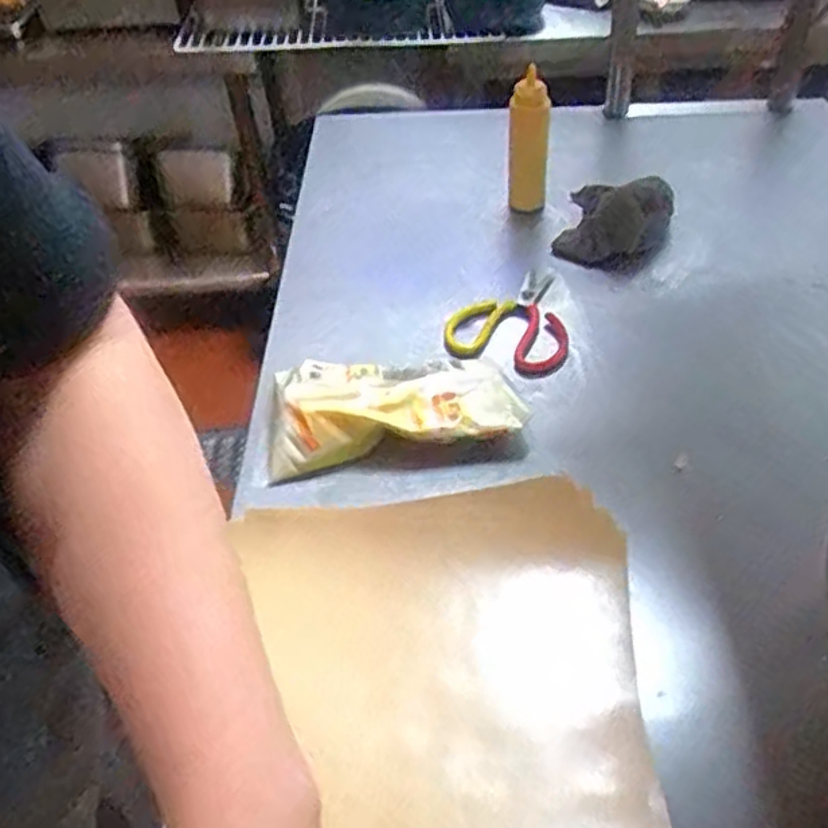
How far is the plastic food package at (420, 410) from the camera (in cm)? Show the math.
Endpoints: (268, 458), (525, 405)
True span ~ 24.3 cm
Span in pixels = sqrt((525 - 268)**2 + (458 - 405)**2) = 262 px
Focal length ~ 810 px
Depth = focal length * true span / span in pixels = 810 * 24.3 / 262 = 75.1 cm
